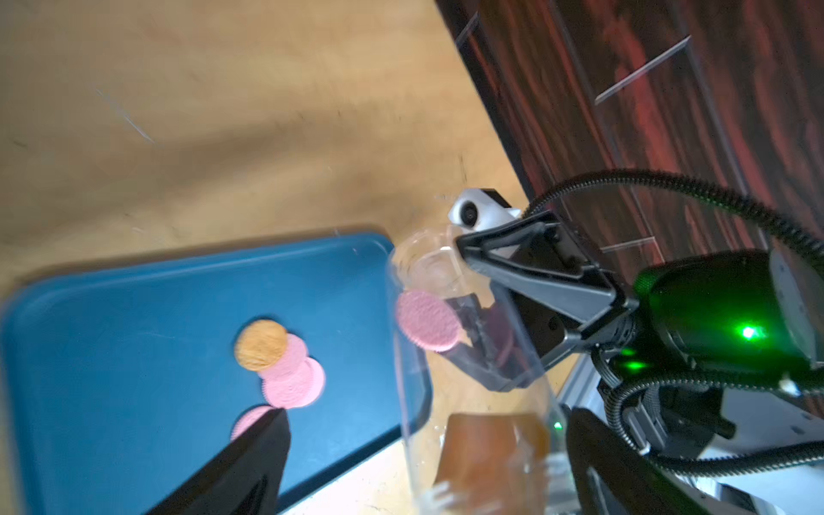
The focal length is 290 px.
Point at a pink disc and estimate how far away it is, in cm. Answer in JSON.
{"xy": [287, 365], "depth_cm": 27.4}
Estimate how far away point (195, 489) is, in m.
0.06
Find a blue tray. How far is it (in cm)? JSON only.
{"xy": [130, 389], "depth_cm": 22.1}
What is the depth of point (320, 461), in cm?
28.0
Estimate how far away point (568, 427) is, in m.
0.09
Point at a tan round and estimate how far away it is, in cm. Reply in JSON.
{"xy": [262, 340], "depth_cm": 26.7}
